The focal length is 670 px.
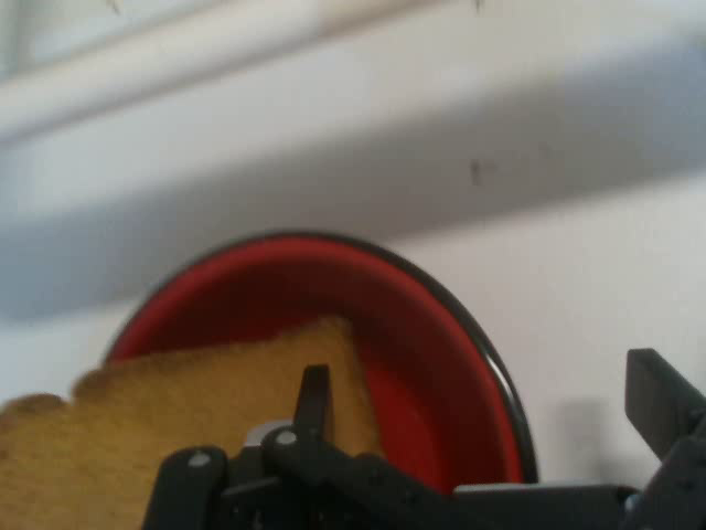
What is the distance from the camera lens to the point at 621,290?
0.231 meters

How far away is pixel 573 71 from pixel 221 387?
17.2 cm

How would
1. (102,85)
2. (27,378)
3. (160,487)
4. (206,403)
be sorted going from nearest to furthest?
(160,487) < (102,85) < (206,403) < (27,378)

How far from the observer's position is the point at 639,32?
247 mm

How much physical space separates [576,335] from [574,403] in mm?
23

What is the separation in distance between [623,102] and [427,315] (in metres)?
0.115

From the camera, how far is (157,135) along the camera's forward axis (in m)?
0.310

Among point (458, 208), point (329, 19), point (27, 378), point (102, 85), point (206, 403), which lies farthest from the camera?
point (27, 378)

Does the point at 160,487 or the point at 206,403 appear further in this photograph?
the point at 206,403

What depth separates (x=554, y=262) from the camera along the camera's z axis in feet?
0.787

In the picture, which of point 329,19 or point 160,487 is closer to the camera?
point 160,487

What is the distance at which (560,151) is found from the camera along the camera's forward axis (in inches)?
9.75

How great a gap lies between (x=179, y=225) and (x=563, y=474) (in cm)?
18.6

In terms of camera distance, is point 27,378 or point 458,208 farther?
point 27,378

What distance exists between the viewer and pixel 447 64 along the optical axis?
269mm

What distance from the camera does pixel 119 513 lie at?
0.649 ft

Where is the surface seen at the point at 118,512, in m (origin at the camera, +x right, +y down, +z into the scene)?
(-0.069, 0.073, 0.198)

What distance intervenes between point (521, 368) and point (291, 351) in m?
0.081

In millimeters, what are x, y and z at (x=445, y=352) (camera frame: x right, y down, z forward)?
(27, 27, 201)

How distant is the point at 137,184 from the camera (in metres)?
0.309

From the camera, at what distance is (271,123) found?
29.1cm

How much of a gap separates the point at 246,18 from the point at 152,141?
0.168 m

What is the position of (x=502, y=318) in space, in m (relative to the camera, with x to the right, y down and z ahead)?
(0.054, 0.020, 0.242)
